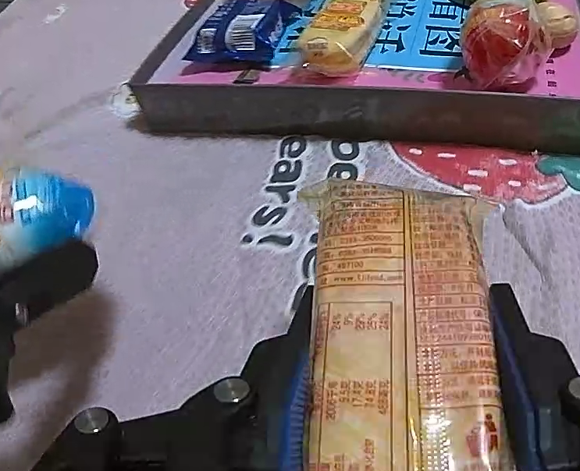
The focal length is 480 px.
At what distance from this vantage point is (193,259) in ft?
0.750

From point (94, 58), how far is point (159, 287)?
267mm

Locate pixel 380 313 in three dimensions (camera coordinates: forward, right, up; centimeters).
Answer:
(9.6, 1.8, -1.6)

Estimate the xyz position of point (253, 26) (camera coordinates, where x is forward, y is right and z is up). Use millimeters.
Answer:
(308, -30, 140)

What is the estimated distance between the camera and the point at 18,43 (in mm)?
453

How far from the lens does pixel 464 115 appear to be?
0.224m

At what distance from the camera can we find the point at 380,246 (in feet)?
0.352

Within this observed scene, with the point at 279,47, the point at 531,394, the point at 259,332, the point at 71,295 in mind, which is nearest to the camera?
the point at 531,394

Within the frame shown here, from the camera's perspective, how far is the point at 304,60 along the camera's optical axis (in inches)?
11.08

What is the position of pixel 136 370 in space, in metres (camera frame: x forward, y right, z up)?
(0.197, -0.068, -0.058)

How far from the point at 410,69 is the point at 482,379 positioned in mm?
240

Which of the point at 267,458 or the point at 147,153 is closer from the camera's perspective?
the point at 267,458

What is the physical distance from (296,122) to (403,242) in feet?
0.576

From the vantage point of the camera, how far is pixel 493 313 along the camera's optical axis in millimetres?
96

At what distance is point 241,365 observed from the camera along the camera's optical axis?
0.186m

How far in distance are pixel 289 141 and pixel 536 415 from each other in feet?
0.741

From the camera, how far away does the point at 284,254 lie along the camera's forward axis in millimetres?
217

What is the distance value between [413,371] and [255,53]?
0.276 metres

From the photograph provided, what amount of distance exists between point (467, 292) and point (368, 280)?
0.021m

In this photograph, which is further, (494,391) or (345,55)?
(345,55)

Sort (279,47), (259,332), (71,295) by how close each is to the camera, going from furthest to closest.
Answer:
(279,47) → (259,332) → (71,295)

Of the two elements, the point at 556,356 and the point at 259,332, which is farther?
the point at 259,332

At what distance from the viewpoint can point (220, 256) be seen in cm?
22.6
